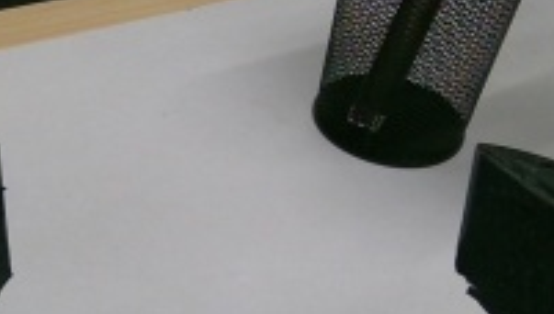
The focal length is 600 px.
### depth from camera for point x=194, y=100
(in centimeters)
That's 34.6 cm.

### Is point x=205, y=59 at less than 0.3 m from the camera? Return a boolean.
False

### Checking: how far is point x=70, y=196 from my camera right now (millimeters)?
270 mm from the camera.

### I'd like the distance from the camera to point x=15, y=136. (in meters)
Around 0.298 m.

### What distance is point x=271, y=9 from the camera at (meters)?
0.451 m, roughly.

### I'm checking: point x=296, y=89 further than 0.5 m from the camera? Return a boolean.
False

